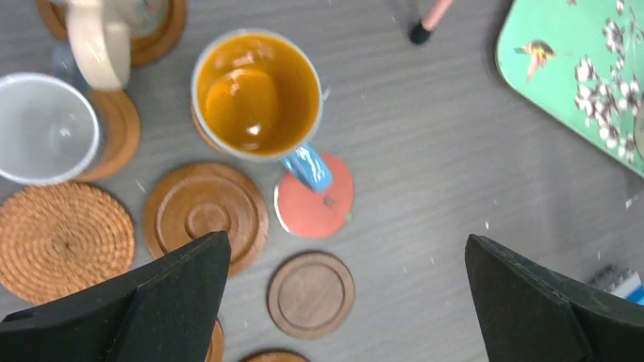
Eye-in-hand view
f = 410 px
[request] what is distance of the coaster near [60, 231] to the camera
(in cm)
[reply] 33.7 cm.
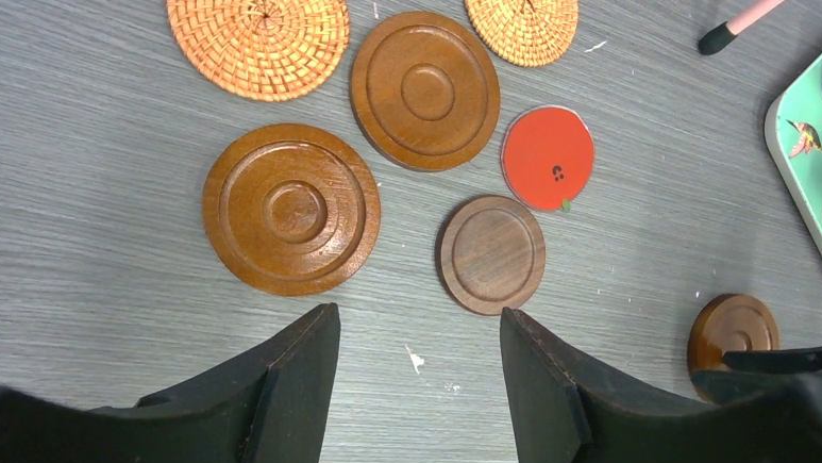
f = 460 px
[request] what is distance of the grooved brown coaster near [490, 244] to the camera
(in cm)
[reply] 34.6 cm.
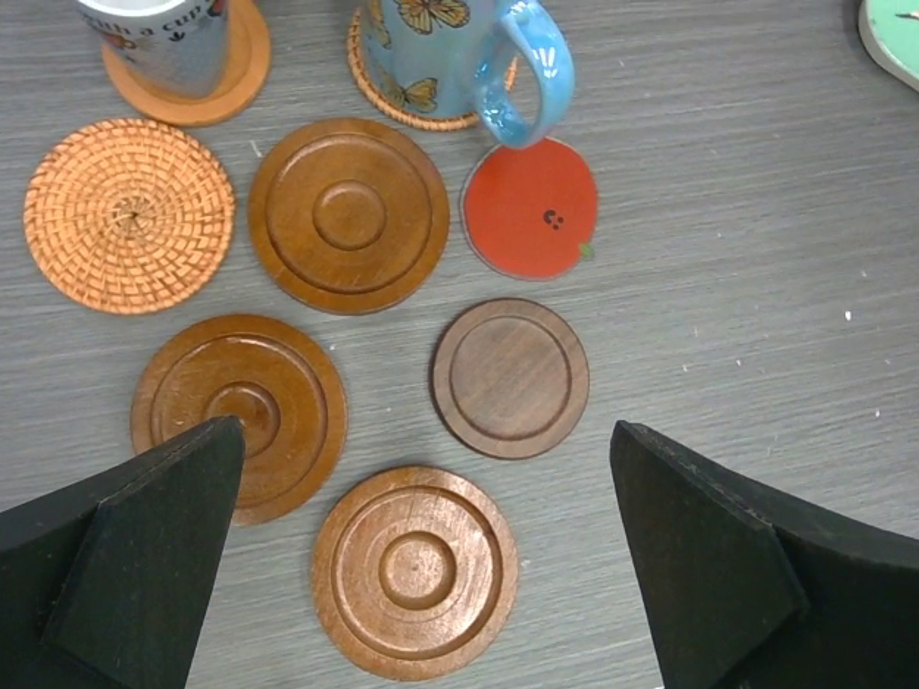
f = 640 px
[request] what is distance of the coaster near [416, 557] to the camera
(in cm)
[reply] 33.5 cm.
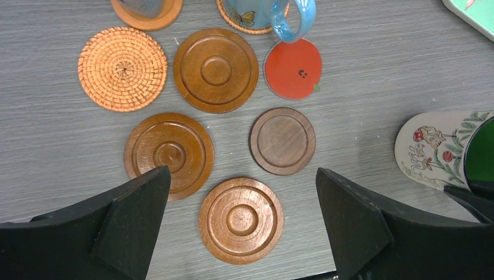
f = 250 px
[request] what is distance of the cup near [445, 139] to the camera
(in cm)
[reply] 27.2 cm.
